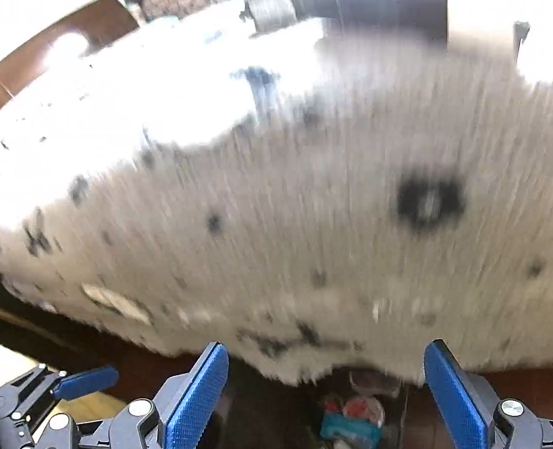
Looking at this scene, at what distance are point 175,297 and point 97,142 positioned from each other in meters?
0.151

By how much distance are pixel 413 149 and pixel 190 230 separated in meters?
0.119

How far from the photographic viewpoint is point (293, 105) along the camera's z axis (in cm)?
13.2

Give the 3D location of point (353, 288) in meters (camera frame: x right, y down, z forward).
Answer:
(0.039, 0.032, 0.151)

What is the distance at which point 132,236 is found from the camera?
0.190 metres

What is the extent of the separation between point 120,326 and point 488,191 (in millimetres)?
391

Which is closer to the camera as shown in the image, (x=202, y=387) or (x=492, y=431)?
(x=492, y=431)

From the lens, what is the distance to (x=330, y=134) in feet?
0.402

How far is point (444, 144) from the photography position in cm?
10.2

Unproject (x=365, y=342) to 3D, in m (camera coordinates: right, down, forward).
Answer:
(0.058, 0.078, 0.189)

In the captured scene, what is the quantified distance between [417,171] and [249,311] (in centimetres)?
14.4

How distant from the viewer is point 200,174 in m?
0.153

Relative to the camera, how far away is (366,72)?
0.120 meters

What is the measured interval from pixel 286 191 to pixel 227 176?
31 millimetres

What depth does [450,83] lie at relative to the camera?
0.099m

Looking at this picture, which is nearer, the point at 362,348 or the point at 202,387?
the point at 202,387

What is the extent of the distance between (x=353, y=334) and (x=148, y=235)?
144 mm

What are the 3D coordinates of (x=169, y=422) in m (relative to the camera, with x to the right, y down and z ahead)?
(-0.032, 0.053, 0.069)

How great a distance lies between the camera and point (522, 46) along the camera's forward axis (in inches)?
3.39

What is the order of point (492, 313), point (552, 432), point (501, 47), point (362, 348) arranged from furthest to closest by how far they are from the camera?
point (362, 348) → point (492, 313) → point (501, 47) → point (552, 432)

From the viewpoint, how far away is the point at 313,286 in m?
0.161

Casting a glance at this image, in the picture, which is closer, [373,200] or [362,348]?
[373,200]

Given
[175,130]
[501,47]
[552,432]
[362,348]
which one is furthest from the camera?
[362,348]
